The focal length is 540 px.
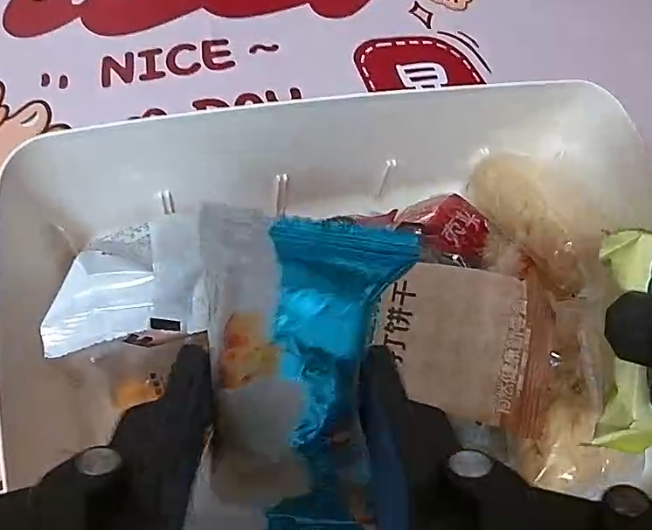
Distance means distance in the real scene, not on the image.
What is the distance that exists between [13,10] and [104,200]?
0.809ft

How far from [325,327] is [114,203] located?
0.549ft

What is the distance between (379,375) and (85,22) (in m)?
0.362

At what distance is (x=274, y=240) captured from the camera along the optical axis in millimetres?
118

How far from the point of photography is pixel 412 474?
0.273 ft

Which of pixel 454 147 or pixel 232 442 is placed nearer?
pixel 232 442

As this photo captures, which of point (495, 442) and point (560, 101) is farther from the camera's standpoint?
point (560, 101)

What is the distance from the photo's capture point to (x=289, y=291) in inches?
4.54

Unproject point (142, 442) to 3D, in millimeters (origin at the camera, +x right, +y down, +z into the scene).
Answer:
(-30, 30, 84)

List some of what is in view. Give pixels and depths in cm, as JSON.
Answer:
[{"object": "blue snack packet", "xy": [324, 334], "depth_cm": 11.3}, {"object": "white tray", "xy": [141, 168], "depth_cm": 22.9}]

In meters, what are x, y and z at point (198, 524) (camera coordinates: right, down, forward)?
(-0.028, 0.060, 0.111)

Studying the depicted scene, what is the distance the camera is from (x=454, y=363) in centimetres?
20.6

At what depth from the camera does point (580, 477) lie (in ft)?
0.604

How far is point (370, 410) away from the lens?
0.349 feet

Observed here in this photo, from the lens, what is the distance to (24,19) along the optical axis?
338mm

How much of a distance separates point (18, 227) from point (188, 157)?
3.23 inches

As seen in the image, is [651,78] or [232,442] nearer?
[232,442]

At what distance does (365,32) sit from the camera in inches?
14.72
